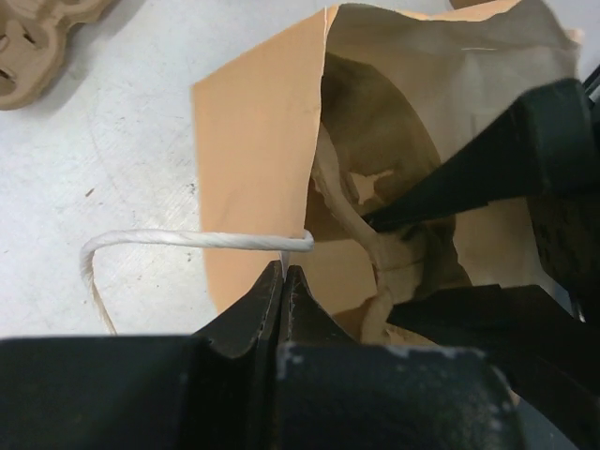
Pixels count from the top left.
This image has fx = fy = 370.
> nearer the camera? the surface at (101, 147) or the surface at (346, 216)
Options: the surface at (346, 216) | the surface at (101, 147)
the surface at (346, 216)
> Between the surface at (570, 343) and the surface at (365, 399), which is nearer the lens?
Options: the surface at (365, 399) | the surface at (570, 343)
the surface at (365, 399)
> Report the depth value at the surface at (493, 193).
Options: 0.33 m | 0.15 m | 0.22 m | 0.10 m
0.10 m
